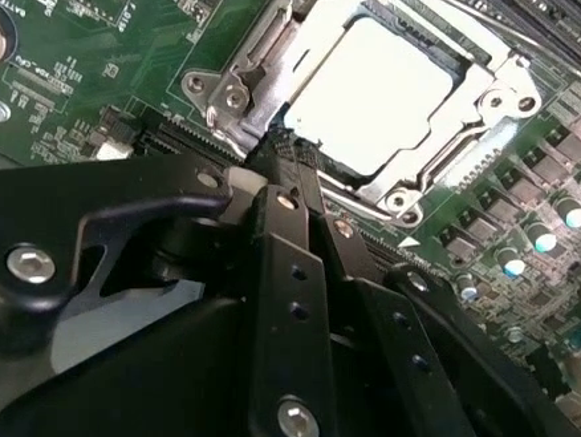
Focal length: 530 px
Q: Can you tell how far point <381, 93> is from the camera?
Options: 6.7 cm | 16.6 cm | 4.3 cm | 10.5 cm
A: 16.6 cm
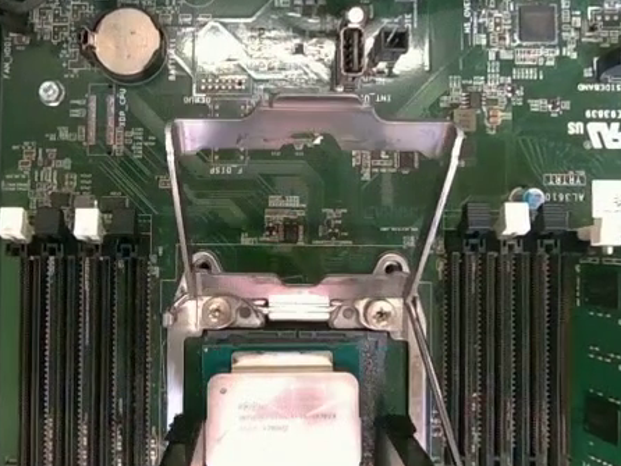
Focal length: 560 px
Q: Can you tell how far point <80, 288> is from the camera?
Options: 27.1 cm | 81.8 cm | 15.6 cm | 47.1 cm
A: 15.6 cm
